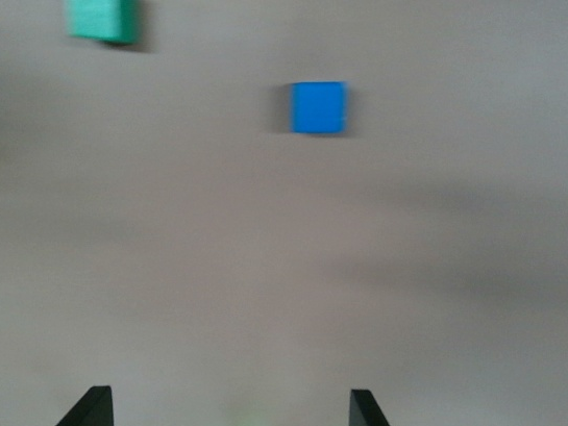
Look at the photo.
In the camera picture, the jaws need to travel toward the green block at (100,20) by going up.
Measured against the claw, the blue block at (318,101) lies right.
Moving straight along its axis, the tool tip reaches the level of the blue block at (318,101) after 265 mm.
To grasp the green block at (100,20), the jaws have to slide left.
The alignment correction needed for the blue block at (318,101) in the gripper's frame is 70 mm right and 182 mm up.
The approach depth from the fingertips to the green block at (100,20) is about 265 mm.
